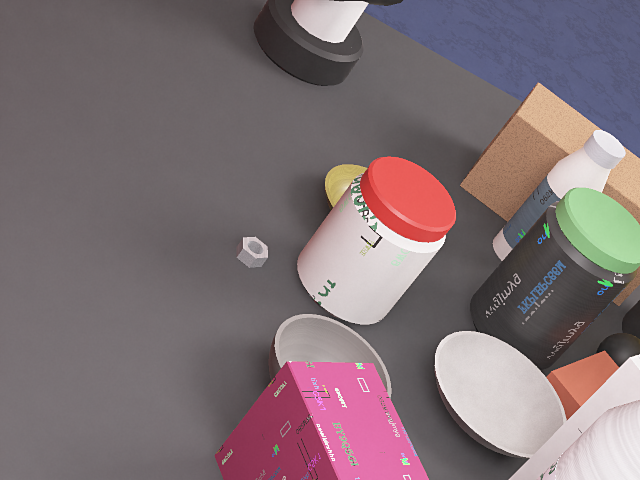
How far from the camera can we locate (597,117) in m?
3.420

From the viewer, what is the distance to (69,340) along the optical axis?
0.837m

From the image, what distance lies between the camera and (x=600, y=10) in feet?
12.823

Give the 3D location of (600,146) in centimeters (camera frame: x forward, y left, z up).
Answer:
(107.3, -21.4, 7.1)

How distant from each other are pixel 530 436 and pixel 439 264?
168 millimetres

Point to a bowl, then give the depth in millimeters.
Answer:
(496, 394), 1007 millimeters

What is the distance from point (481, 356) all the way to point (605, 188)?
213 millimetres

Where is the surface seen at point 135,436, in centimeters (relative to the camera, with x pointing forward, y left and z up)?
(81.1, 10.7, -11.3)

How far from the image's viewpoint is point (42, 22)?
104.8 centimetres

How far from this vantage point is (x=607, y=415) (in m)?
0.721

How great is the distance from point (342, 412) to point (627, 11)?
343.0 centimetres

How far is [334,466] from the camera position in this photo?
0.740m

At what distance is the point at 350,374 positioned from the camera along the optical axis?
0.798m

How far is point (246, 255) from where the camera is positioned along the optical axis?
38.06 inches

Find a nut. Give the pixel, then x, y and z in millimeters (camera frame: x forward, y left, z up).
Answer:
[252, 252], at (967, 46, -9)

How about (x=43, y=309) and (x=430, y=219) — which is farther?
(x=430, y=219)

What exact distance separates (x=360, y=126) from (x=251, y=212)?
195mm

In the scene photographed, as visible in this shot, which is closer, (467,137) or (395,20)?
(467,137)

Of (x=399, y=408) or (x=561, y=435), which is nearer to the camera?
(x=561, y=435)
